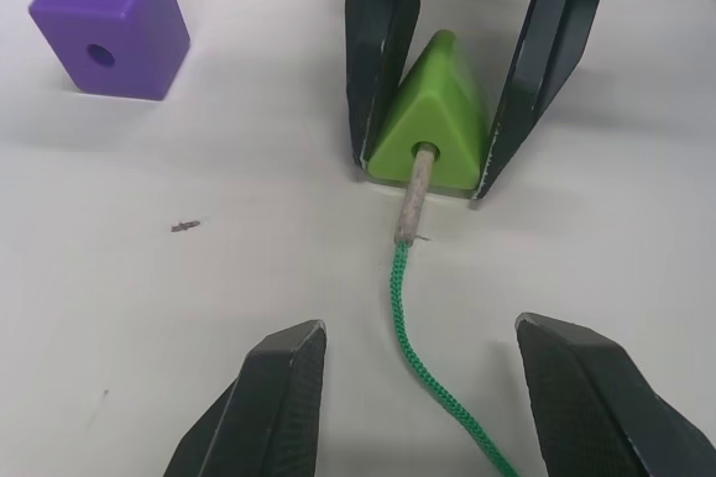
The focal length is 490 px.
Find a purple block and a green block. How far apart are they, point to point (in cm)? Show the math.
Purple block: pixel (121, 43), depth ≈ 12.9 cm
Green block: pixel (437, 110), depth ≈ 11.0 cm
Offset in the image plane ≈ 8.6 cm
Depth offset = 12.9 - 11.0 = 1.9 cm
Distance = √(offset in the image plane² + depth offset²) = √(8.6² + 1.9²) = 8.8 cm
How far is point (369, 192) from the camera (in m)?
0.129
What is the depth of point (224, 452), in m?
0.059
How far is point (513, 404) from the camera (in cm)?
10.2
